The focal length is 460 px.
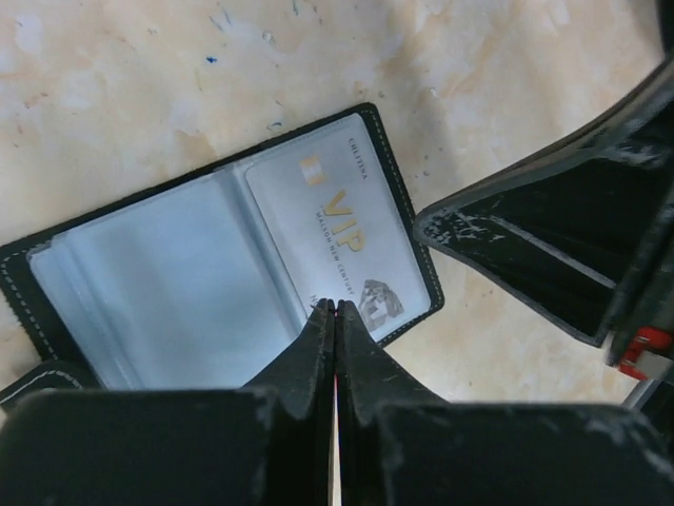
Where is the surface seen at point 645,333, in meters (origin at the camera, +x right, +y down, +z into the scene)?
(0.086, 0.023, 0.127)

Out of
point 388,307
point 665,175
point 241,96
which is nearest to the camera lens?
point 665,175

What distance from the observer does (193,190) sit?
0.528 feet

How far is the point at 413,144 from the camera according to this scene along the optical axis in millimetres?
218

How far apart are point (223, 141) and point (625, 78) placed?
26.0 cm

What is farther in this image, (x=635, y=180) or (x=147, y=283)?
(x=147, y=283)

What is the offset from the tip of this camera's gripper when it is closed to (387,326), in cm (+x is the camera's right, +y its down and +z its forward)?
(2.3, 1.4, 6.0)

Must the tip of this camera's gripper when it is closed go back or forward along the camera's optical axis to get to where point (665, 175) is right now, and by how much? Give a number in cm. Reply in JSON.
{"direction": "back", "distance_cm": 2.9}

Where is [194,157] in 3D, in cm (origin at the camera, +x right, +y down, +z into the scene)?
(-5.5, -3.6, 17.3)

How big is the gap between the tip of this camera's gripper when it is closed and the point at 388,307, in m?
0.064

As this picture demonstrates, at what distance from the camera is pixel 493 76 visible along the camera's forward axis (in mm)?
237

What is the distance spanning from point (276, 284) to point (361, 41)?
11.4 centimetres

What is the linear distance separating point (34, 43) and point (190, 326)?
108mm

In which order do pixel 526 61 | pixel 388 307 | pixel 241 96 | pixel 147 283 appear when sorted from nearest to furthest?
pixel 147 283
pixel 241 96
pixel 388 307
pixel 526 61

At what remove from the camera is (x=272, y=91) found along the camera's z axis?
7.28 inches

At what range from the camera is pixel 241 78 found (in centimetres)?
17.9

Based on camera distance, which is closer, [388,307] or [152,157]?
[152,157]

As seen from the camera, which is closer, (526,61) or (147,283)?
(147,283)

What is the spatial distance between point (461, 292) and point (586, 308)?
0.089m

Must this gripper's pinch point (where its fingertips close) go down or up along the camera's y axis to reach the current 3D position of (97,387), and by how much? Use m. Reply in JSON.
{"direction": "down", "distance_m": 0.027}

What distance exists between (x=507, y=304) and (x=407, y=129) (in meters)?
0.113

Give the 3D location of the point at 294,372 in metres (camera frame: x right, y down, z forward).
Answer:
(-0.008, 0.023, 0.087)

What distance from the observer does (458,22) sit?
225 mm

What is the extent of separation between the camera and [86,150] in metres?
0.157

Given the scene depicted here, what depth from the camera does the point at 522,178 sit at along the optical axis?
0.147 meters

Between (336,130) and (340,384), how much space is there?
0.130 metres

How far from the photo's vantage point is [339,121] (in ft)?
0.624
